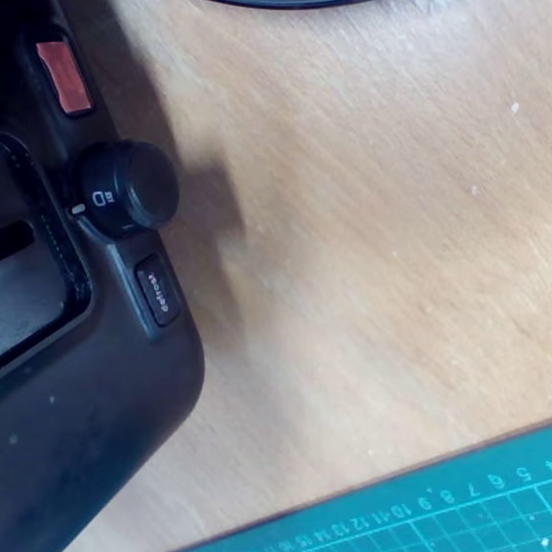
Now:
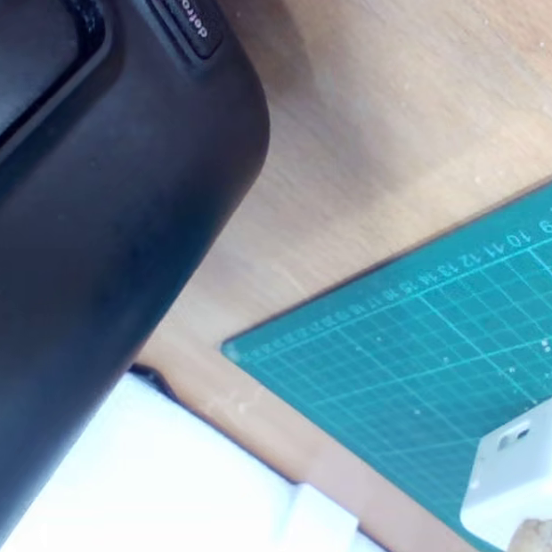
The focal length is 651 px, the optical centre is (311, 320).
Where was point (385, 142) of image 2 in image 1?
[299, 408]
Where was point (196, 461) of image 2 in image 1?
out of view
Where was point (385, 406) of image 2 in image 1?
out of view
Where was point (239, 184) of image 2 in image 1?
[169, 427]
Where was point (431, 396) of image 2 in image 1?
out of view
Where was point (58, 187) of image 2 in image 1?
[21, 415]
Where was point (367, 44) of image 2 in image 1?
[293, 334]
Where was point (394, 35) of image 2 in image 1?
[315, 332]
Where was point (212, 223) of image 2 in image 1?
[138, 458]
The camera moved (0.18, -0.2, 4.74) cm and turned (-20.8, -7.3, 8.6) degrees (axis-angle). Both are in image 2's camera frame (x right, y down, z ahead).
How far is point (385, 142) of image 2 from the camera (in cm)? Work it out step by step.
Same point in image 1: (299, 408)
Lens distortion: small
Corrected for the turn = (299, 408) rotated by (20.8, 7.3, -8.6) degrees = (379, 163)
Shift in y = 163 - 142 = 21 px
Pixels from centre = 163 - 320 = -157 px
Depth = (focal length * move down - pixels from centre * move ahead) / shift = (651 * (-0.2) - (-157) * 4.74) / 21 = (-130.2 - (-744.18)) / 21 = 613.98 / 21 = 29.2 cm
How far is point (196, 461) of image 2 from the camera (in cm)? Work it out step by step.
Same point in image 1: out of view, so can't triangulate
Estimated depth ≈ 62.6 cm
